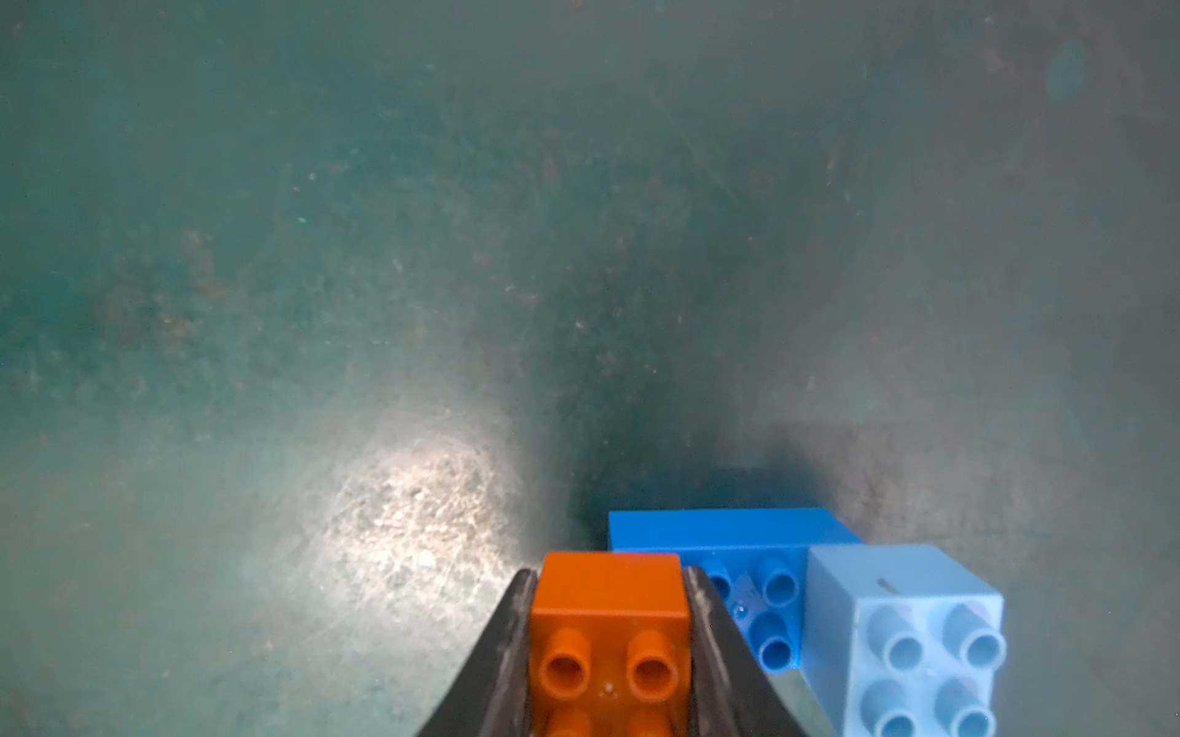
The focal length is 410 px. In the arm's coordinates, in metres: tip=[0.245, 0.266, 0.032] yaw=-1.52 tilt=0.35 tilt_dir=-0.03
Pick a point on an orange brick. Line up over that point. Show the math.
Orange brick: at (608, 620)
Spot straight below the gripper: (595, 599)
Error right in the picture ≈ 0.002 m
Error up in the picture ≈ 0.011 m (as if seen from straight overhead; perspective puts the point's pixel below the landing spot)
Picture right, in the arm's axes = (cos(yaw), sin(yaw)) = (cos(-1.52), sin(-1.52)) = (0.051, -0.999)
Picture up, in the arm's axes = (-sin(yaw), cos(yaw)) = (0.999, 0.051)
Move = error right × picture right + error up × picture up = 0.002 × (0.051, -0.999) + 0.011 × (0.999, 0.051) = (0.011, -0.001) m
Target = tip + move = (0.245, 0.266) + (0.011, -0.001) = (0.256, 0.265) m
Distance to move = √(0.011² + (-0.001)²) = 0.011 m
Lined up to begin with (within 0.02 m)? 0.011 < 0.02, so yes
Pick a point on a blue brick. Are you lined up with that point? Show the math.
Blue brick: at (903, 640)
Spot straight below the gripper: (595, 599)
Error right in the picture ≈ 0.062 m
Error up in the picture ≈ 0.000 m
Picture right, in the arm's axes = (cos(yaw), sin(yaw)) = (cos(-1.52), sin(-1.52)) = (0.051, -0.999)
Picture up, in the arm's axes = (-sin(yaw), cos(yaw)) = (0.999, 0.051)
Move = error right × picture right + error up × picture up = 0.062 × (0.051, -0.999) + 0.000 × (0.999, 0.051) = (0.003, -0.062) m
Target = tip + move = (0.245, 0.266) + (0.003, -0.062) = (0.248, 0.204) m
Distance to move = √(0.003² + (-0.062)²) = 0.062 m
Lined up (within 0.02 m)? 0.062 ≥ 0.02, so no
